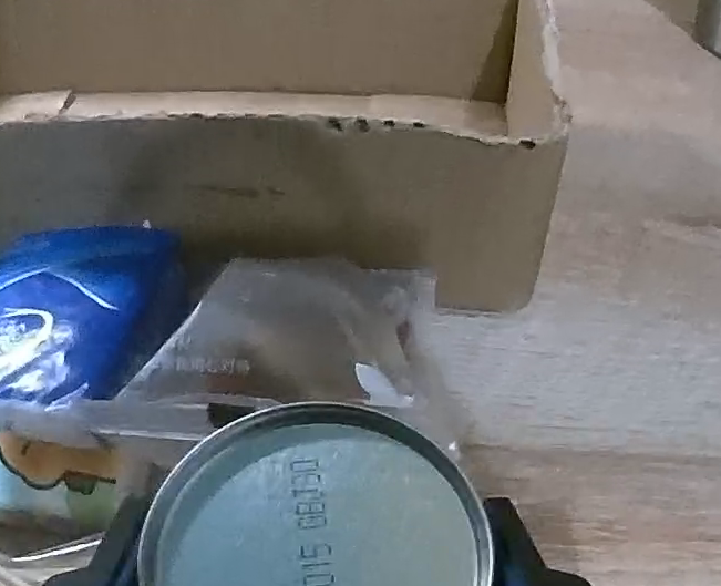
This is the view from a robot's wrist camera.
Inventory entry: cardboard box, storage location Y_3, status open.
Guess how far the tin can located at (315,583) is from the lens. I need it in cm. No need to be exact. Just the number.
10
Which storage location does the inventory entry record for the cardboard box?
Location Y_3.
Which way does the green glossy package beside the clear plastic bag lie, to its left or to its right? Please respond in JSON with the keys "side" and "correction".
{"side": "left", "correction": "The glossy package beside the clear plastic bag is blue, not green."}
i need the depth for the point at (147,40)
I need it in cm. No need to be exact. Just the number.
26
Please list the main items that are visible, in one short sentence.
The visible items include a metal can, a clear plastic bag, a blue package, a package with a colorful printed design and a cardboard box.
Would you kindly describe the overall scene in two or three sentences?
A metal can is held between dark gripper fingers in the foreground, above a wood-grain surface. Behind it are a shiny blue package, a clear plastic bag and a package with a colorful printed design. An open cardboard box stands at the back.
